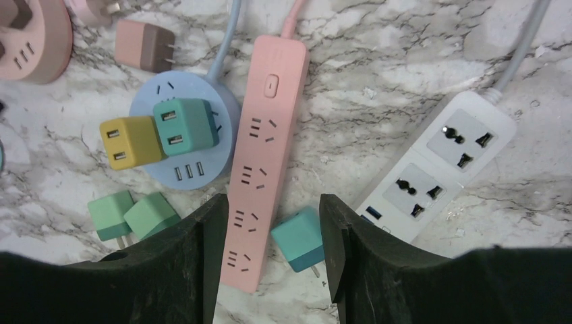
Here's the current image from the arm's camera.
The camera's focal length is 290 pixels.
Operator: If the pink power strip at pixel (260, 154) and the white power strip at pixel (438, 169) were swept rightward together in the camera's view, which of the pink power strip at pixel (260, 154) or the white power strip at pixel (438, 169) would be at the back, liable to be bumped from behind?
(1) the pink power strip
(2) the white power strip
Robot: 1
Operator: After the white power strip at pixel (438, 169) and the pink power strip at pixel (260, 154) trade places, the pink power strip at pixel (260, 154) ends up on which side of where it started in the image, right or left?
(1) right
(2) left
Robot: 1
